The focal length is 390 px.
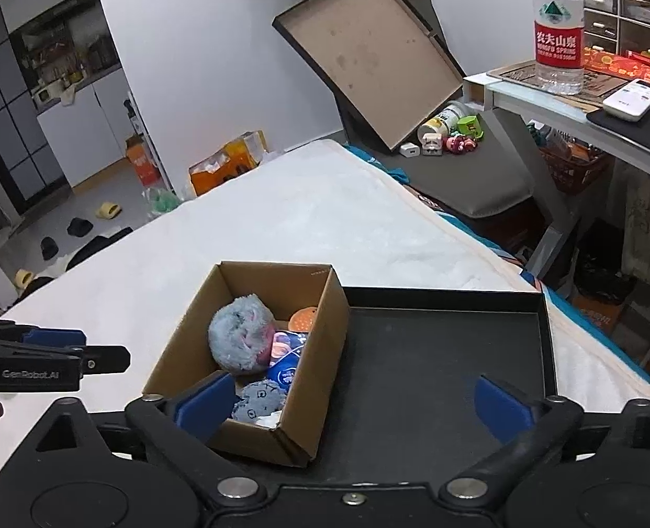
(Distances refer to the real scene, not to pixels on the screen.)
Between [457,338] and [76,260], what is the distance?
4.934ft

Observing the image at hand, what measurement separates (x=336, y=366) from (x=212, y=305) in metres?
0.168

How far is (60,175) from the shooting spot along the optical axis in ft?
8.987

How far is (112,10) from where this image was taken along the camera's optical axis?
1.152 meters

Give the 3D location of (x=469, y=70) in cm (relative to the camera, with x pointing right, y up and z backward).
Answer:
(40.2, 55.9, -96.4)

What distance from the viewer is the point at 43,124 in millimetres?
2109

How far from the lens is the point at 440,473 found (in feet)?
1.044

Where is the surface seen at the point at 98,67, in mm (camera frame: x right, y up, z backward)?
(-1716, 1477, -2299)

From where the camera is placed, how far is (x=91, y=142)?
236.4 cm

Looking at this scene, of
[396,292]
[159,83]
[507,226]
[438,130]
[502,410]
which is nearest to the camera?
[502,410]

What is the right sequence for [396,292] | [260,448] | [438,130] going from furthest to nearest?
1. [438,130]
2. [396,292]
3. [260,448]

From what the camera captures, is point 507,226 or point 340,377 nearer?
point 340,377

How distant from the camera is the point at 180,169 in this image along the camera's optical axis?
1.667 metres

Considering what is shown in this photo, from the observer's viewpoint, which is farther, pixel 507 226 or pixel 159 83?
pixel 159 83

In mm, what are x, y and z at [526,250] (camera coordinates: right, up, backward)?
(466, 35, -820)

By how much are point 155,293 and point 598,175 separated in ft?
2.783

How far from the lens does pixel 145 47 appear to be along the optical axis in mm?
1318

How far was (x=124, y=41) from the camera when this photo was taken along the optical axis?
1.258m

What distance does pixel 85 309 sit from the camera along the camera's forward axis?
2.165 ft

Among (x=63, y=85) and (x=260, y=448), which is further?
(x=63, y=85)

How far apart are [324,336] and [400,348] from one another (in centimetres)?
10.5

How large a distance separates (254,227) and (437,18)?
0.826 metres

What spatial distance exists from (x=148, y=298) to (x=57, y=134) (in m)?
2.468
